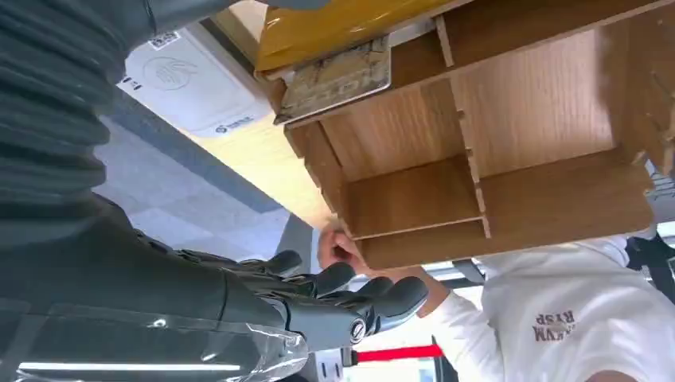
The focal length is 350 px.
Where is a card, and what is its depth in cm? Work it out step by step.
Location: (339, 77)
Opposite edges: (281, 101), (390, 60)
Size in the image = √((390 - 281)² + (101 - 60)²) = 116 px
True size ≈ 5.5 cm
Distance from the camera = focal length · true size / size in the image = 350 · 5.5 / 116 = 16.6 cm
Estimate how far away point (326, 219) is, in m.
0.554
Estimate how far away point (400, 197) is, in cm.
26.9
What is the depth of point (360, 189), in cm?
28.8
